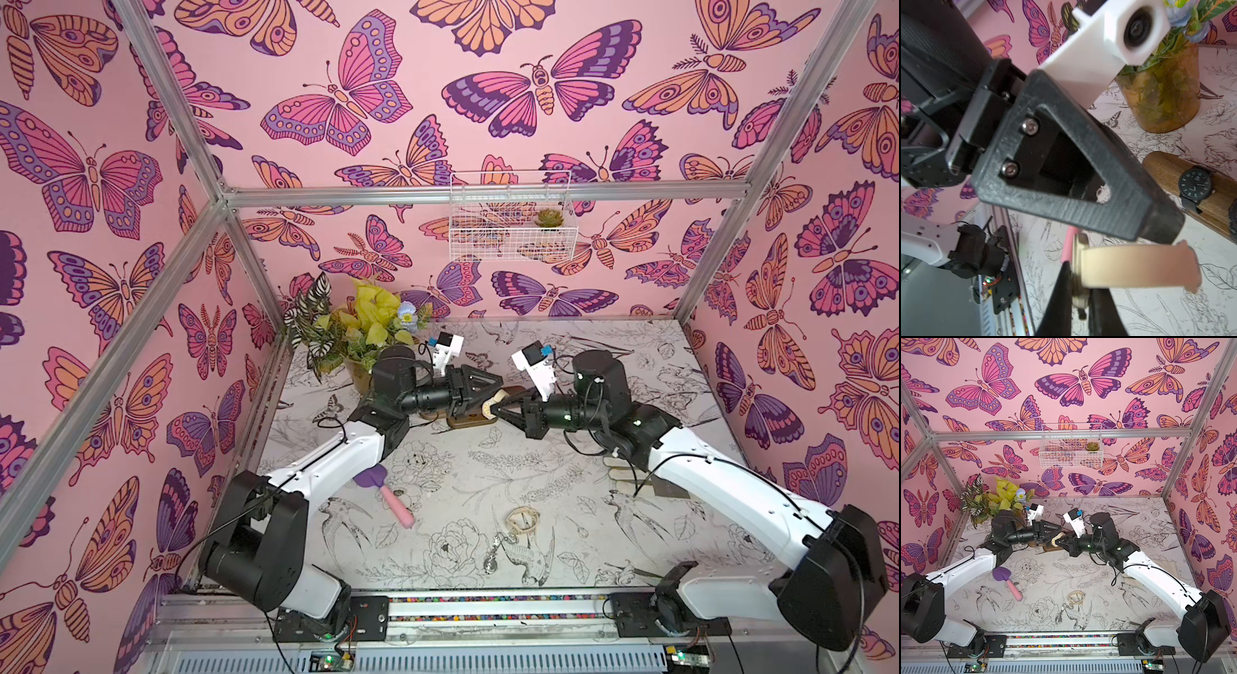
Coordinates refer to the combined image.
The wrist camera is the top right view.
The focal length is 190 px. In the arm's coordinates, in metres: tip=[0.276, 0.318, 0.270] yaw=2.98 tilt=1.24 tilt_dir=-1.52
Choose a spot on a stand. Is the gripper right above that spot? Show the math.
Stand: at (1222, 200)
Where the gripper would land: (1177, 317)
Error right in the image ≈ 0.097 m
Error up in the image ≈ 0.099 m
Image right, in the arm's axes = (cos(yaw), sin(yaw)) = (cos(2.98), sin(2.98)) = (-0.987, 0.161)
Image up, in the arm's axes = (-sin(yaw), cos(yaw)) = (-0.161, -0.987)
Move = error right × image right + error up × image up = 0.097 × (-0.987, 0.161) + 0.099 × (-0.161, -0.987) = (-0.112, -0.082) m
New position = tip + move = (0.276, 0.318) + (-0.112, -0.082) = (0.164, 0.236) m
Distance to move = √((-0.112)² + (-0.082)²) = 0.139 m
Lined up (within 0.02 m)? 0.139 ≥ 0.02, so no
